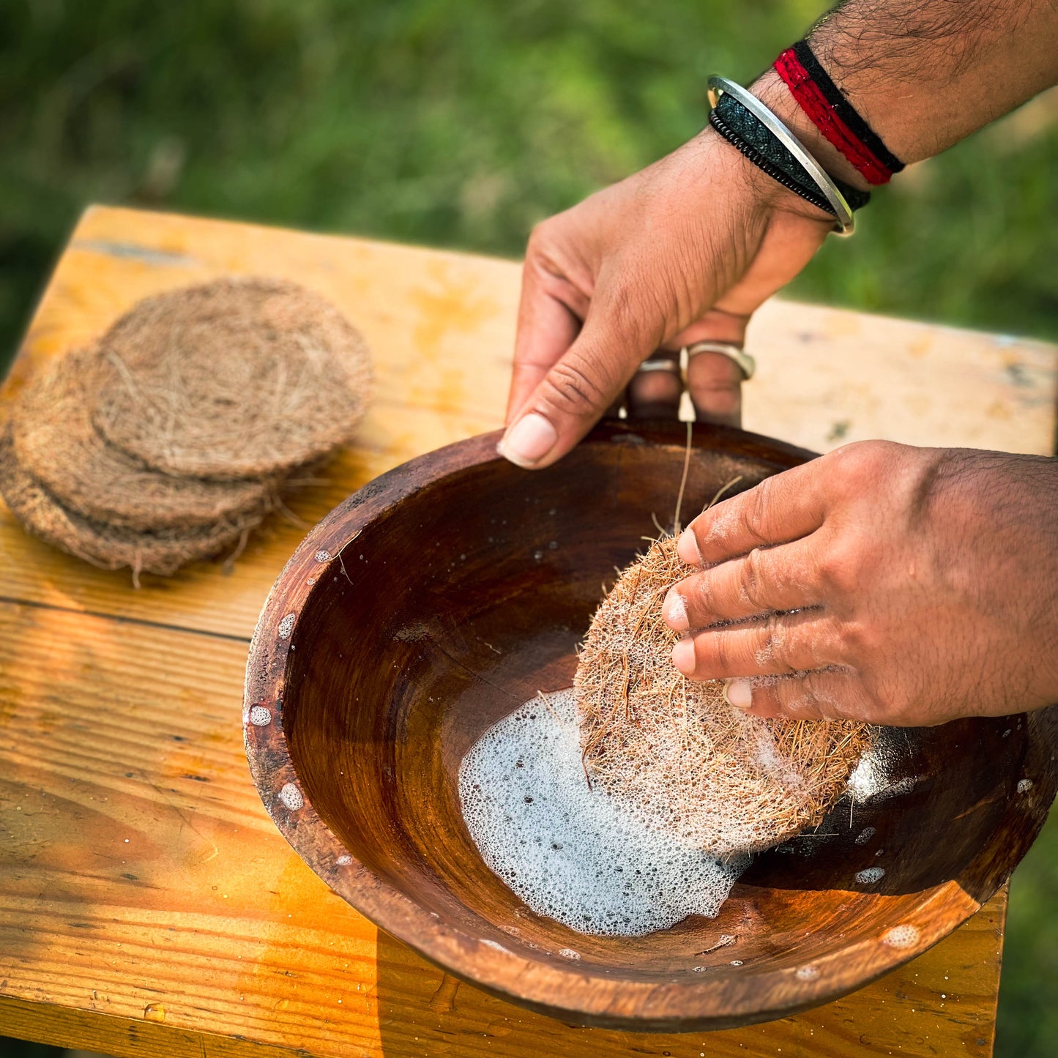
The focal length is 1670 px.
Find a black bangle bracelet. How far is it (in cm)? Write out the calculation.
Position in the image: (775, 156)
Edges: (713, 109), (857, 209)
Apparent size = √((857 - 713)² + (209 - 109)²) = 175 px
Actual size ≈ 6.0 cm
Distance = focal length · actual size / apparent size = 1670 · 6.0 / 175 = 57.3 cm
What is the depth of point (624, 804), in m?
0.549
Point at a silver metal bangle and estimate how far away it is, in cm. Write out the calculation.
Position in the image: (789, 145)
Edges: (722, 77), (855, 226)
Apparent size = √((855 - 722)² + (226 - 77)²) = 200 px
Actual size ≈ 6.8 cm
Distance = focal length · actual size / apparent size = 1670 · 6.8 / 200 = 56.8 cm
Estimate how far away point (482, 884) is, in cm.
51.9
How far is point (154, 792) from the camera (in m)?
0.566
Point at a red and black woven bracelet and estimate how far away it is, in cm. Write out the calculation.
Position in the image: (835, 114)
Edges: (783, 52), (889, 180)
Apparent size = √((889 - 783)² + (180 - 52)²) = 166 px
Actual size ≈ 5.6 cm
Distance = focal length · actual size / apparent size = 1670 · 5.6 / 166 = 56.3 cm
